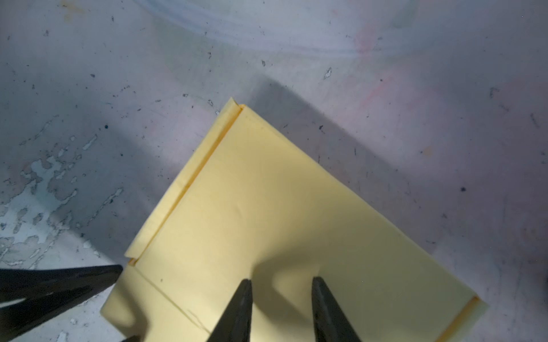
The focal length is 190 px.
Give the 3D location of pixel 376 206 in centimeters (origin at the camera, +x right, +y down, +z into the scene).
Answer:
(6.9, 1.8, 13.6)

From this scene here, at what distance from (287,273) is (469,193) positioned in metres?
0.134

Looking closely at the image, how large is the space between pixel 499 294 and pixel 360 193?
0.359ft

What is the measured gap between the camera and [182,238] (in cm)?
10.4

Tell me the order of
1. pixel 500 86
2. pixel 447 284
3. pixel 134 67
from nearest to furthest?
1. pixel 447 284
2. pixel 500 86
3. pixel 134 67

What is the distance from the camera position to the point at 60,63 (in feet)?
0.528

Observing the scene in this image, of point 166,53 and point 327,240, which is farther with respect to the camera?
point 166,53

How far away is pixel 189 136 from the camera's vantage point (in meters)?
0.150

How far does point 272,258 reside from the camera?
3.91 inches

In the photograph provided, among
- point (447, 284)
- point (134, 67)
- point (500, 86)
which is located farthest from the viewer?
point (134, 67)

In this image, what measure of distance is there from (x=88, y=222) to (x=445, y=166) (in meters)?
0.275

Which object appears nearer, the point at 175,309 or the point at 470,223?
the point at 175,309

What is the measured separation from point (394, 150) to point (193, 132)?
0.148 metres

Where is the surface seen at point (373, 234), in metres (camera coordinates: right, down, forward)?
(0.047, 0.026, 0.095)

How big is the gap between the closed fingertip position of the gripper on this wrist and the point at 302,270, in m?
0.015

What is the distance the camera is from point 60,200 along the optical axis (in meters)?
0.160

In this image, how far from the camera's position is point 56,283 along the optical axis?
0.317 ft

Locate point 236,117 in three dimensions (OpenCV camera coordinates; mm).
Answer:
(-22, -31, 102)

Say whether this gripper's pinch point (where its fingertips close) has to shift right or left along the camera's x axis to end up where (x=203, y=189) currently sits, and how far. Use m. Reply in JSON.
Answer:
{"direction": "left", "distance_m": 0.039}

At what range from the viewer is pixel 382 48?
13.7 centimetres

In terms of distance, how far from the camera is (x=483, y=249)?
0.425 feet

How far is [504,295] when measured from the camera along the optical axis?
128 mm

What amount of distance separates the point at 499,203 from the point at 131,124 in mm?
273

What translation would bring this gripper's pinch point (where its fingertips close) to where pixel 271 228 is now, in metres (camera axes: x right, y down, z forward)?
(-0.003, -0.027, 0.005)

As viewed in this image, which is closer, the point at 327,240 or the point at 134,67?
the point at 327,240

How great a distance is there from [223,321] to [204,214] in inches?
1.95

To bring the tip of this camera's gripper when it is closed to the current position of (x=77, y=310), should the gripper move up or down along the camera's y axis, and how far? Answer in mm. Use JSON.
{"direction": "down", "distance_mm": 50}
